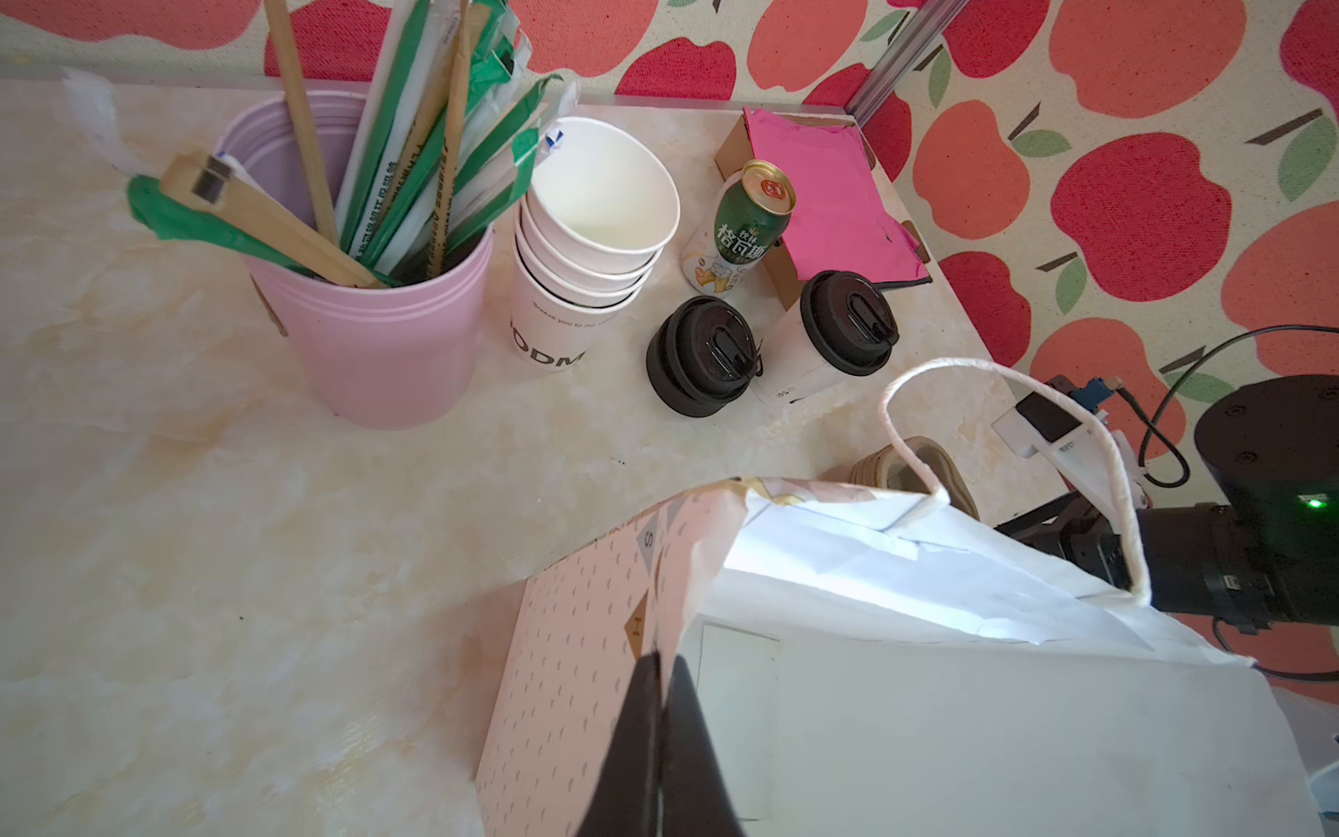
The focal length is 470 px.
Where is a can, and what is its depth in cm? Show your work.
Location: (736, 234)
Endpoints: (712, 213), (767, 248)
Span in pixels = √((767 - 712)² + (248 - 213)²) = 65 px
Physical span ≈ 5.7 cm
Depth = focal length × physical span / span in pixels = 470 × 5.7 / 65 = 41.2 cm
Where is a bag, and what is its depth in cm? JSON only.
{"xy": [667, 664], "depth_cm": 8.6}
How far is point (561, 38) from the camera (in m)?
0.48
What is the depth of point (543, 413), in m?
0.37
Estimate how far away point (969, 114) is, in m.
0.68
